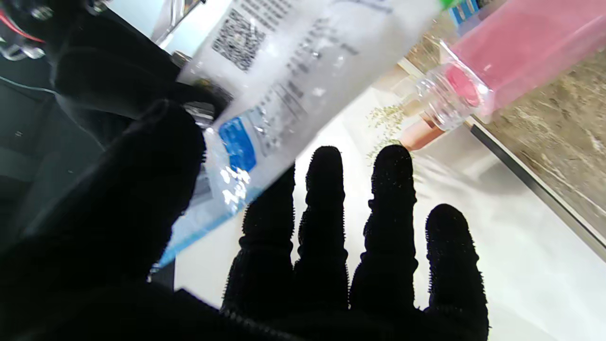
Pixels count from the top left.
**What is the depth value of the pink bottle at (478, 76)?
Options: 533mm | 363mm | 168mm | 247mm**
168mm

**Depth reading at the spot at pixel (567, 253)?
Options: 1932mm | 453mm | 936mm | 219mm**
453mm

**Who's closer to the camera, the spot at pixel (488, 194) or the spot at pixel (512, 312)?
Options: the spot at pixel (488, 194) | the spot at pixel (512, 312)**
the spot at pixel (512, 312)

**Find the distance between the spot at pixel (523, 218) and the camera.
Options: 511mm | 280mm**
511mm

